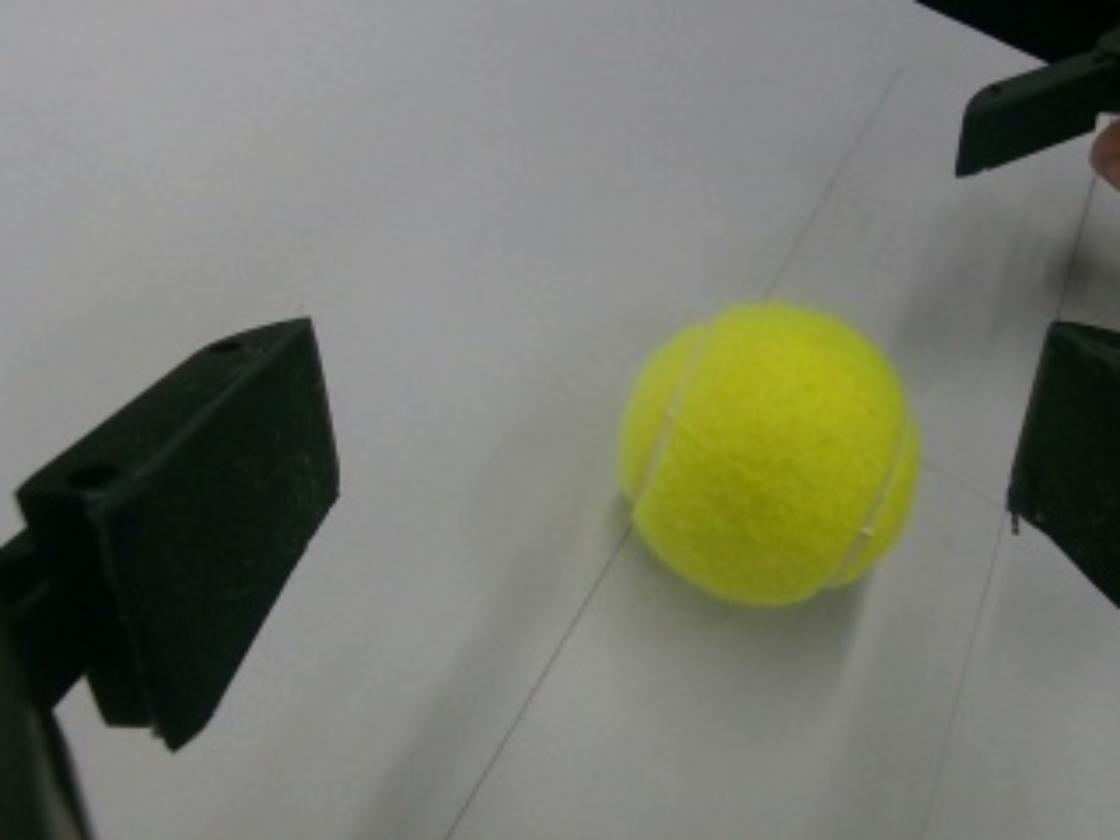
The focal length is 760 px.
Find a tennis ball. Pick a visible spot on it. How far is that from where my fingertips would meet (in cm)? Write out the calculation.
Where the fingertips would meet: at (659, 387), depth ≈ 10.8 cm
Tennis ball: at (768, 456), depth ≈ 14.3 cm
Ahead = object depth − fingertip depth = 14.3 − 10.8 = 3.5 cm
Right of the fingertips ≈ 2.2 cm
Down from the fingertips ≈ 1.1 cm
Distance = √(ahead² + right² + down²) = √(3.5² + 2.2² + 1.1²) = 4.3 cm
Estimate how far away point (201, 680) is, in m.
0.07
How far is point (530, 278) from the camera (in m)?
0.23
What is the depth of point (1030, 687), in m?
0.20
